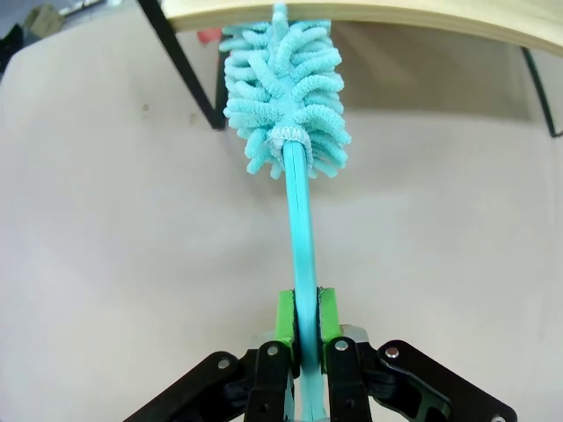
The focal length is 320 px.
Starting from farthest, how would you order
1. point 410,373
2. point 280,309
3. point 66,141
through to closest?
1. point 66,141
2. point 280,309
3. point 410,373

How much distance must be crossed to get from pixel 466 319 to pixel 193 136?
0.325 m

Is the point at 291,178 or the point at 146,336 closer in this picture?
the point at 291,178

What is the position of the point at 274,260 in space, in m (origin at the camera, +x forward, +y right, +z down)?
(0.283, -0.011, 0.039)

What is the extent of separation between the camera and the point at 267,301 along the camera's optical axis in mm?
278

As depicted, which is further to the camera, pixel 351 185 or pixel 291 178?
pixel 351 185

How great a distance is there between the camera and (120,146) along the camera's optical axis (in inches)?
11.91

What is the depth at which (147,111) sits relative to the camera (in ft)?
1.007

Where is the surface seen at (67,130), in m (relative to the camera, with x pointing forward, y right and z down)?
(0.309, -0.262, -0.103)

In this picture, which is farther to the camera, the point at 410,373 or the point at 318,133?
the point at 318,133

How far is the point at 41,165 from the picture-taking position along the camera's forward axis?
11.98 inches

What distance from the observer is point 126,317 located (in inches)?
10.98

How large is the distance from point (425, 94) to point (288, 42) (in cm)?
22.8

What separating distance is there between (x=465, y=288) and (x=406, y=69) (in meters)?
0.238

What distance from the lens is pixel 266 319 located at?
276 mm

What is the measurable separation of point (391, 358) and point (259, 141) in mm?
107

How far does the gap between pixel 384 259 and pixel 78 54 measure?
17.85 inches

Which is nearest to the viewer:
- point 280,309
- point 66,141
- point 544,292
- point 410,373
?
point 410,373

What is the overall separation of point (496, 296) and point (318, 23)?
29.6 cm

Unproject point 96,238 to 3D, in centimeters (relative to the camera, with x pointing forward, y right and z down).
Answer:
(29.0, -19.7, 2.3)

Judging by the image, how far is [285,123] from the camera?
0.139 meters

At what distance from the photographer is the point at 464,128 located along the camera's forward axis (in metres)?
0.295

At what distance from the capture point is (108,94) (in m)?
0.312
